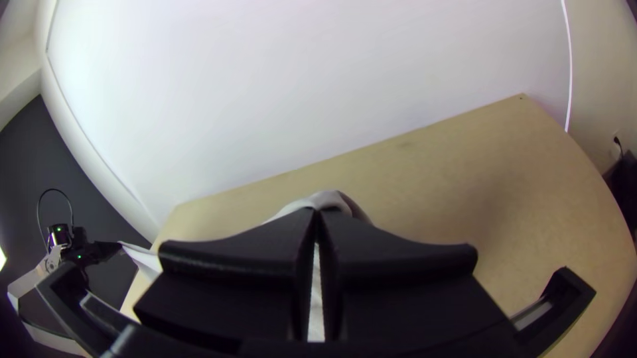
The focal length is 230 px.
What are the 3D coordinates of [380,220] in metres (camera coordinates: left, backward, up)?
(-0.095, -0.324, -0.104)

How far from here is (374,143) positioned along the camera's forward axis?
486 millimetres

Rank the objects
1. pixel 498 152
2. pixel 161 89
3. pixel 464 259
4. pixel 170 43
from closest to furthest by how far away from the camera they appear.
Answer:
pixel 464 259, pixel 498 152, pixel 170 43, pixel 161 89

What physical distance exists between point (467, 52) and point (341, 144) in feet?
1.167

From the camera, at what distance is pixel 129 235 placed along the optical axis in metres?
1.199

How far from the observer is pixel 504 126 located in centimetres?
31.0

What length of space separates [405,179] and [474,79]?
0.278 meters

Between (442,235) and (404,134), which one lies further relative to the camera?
(404,134)

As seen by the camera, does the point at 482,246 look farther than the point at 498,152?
No

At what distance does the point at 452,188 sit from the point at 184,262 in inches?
13.59

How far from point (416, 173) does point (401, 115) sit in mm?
158

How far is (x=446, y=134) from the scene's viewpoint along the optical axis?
1.263 ft

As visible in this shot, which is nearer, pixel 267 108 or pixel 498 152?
pixel 498 152

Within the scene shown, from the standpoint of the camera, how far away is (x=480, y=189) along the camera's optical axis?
0.262 m

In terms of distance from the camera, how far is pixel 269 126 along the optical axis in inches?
20.92

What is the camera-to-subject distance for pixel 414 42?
374 millimetres

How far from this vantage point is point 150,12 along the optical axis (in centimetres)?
37.4

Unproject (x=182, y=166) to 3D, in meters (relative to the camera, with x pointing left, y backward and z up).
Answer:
(0.451, -0.670, -0.052)

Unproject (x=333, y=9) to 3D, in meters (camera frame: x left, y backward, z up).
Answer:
(-0.030, -0.362, 0.262)

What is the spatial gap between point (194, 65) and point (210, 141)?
21.8 centimetres

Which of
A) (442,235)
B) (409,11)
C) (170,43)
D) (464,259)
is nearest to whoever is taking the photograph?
(464,259)

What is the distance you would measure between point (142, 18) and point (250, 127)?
1.432ft

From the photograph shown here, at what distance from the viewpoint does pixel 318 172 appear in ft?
1.656
